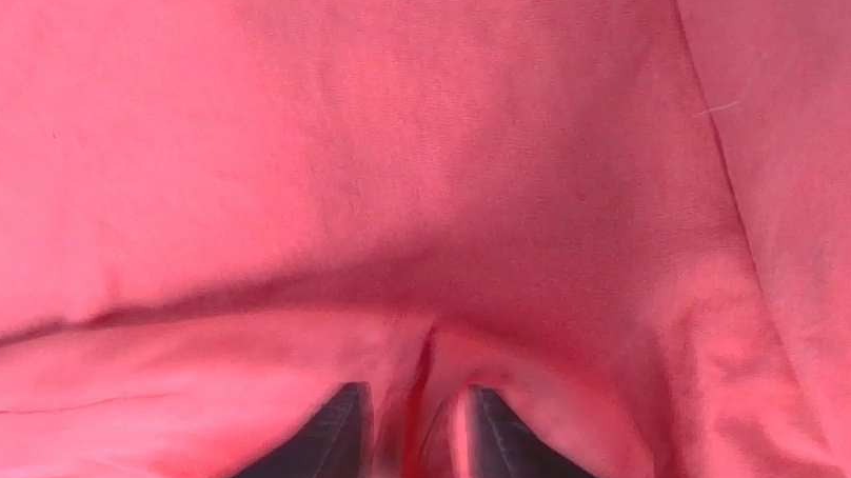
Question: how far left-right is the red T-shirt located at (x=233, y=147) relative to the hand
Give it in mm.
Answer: 52 mm left.

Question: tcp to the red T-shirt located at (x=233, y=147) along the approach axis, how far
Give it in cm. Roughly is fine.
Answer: ~7 cm.

